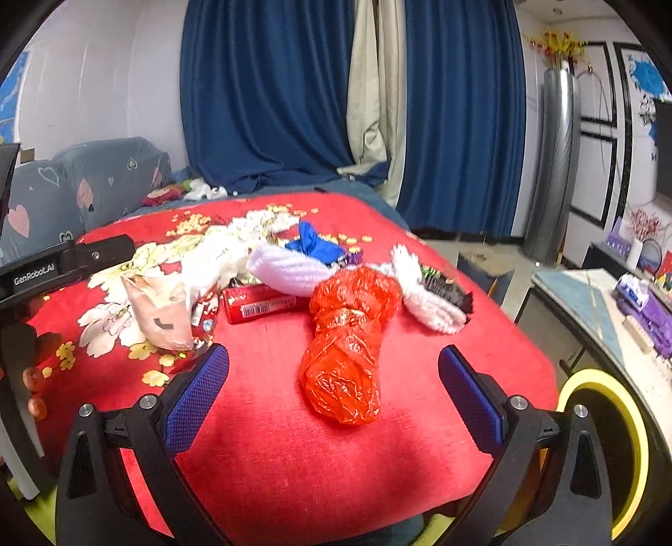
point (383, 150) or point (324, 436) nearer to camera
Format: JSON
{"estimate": "point (324, 436)"}
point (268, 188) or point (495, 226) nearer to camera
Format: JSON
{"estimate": "point (268, 188)"}
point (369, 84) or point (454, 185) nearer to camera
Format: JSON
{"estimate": "point (369, 84)"}
